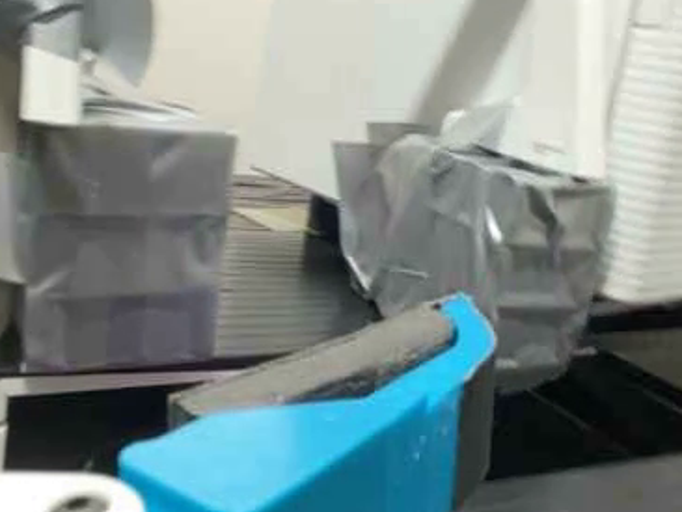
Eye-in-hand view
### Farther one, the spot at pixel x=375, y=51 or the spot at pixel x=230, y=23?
spot at pixel x=230, y=23

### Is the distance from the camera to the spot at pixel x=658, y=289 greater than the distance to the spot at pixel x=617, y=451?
no

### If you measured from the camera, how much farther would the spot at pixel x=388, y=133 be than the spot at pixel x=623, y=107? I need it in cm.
8.8

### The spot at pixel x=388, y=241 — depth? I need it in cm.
51.1

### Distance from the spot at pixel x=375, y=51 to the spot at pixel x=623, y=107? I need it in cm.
20.4

